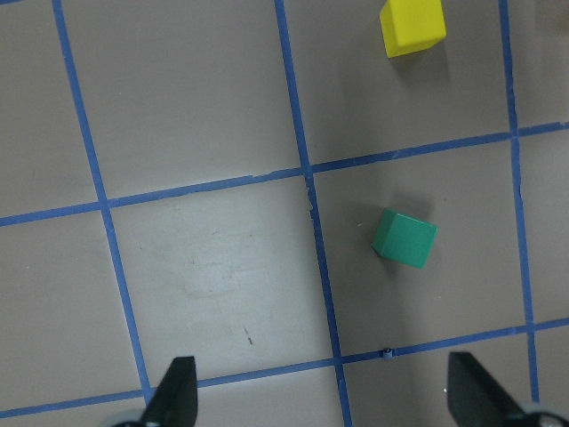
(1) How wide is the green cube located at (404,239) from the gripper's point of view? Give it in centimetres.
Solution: 6.3
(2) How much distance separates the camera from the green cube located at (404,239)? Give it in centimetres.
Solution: 44.6
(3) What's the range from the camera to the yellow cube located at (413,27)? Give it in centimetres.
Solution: 41.3
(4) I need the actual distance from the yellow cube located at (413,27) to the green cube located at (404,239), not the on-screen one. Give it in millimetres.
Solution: 216
